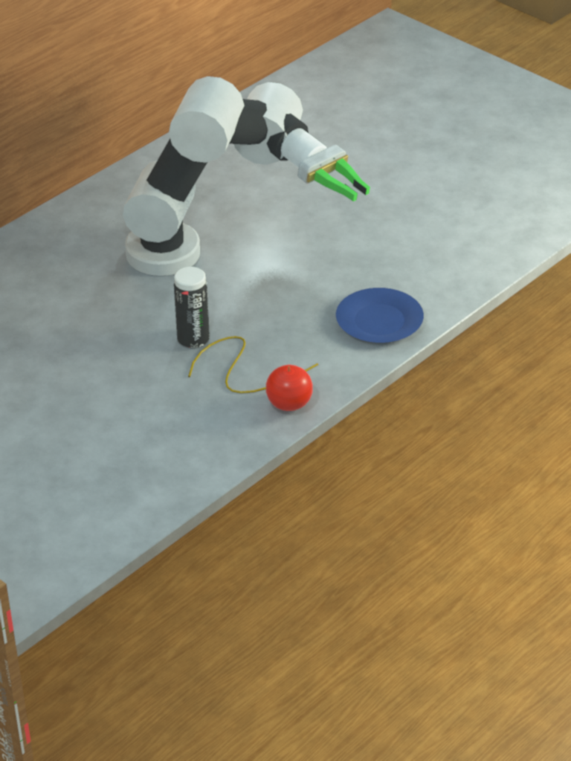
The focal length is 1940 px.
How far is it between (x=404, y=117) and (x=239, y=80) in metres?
0.373

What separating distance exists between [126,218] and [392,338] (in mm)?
558

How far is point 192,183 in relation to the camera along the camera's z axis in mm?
3621

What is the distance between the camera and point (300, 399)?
133.19 inches

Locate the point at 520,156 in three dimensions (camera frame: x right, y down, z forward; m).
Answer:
(0.488, -0.465, 4.020)

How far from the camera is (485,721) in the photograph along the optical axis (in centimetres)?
366.4

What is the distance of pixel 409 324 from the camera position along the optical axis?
358.9 cm

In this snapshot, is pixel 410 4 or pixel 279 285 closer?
pixel 279 285

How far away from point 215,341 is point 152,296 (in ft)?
0.615

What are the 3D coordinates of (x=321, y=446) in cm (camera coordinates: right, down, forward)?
(7.9, 14.4, 425.4)

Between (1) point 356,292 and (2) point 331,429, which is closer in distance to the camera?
(1) point 356,292

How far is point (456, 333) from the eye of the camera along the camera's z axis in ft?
11.866

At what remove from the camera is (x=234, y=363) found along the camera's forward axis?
3520 millimetres

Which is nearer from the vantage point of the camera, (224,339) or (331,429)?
(224,339)

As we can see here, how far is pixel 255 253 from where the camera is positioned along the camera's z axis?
12.396 feet

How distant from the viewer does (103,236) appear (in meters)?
3.825

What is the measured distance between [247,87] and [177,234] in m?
0.649

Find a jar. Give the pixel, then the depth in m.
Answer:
(191, 307), 3.490 m
